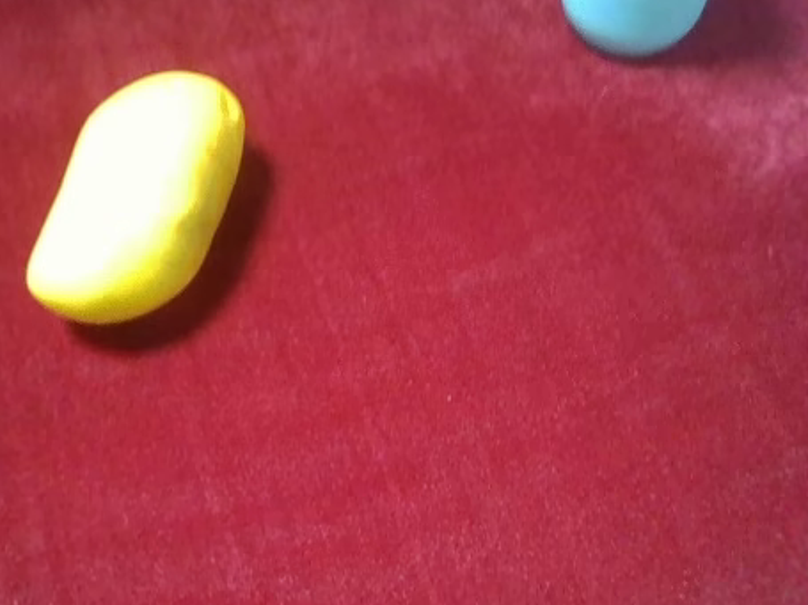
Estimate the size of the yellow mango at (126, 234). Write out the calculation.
True span ≈ 11.2 cm
Edge pixels: (91, 324), (191, 73)
Span in pixels = √((191 − 91)² + (324 − 73)²) = 270 px
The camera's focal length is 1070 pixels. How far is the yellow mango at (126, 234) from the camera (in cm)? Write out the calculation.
Distance = focal length × true span / span in pixels = 1070 × 11.2 / 270 = 44.4 cm
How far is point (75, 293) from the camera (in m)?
0.404
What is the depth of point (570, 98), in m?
0.509
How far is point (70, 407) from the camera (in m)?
0.419
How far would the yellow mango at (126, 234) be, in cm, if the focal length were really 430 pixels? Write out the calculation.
Distance = focal length × true span / span in pixels = 430 × 11.2 / 270 = 17.8 cm
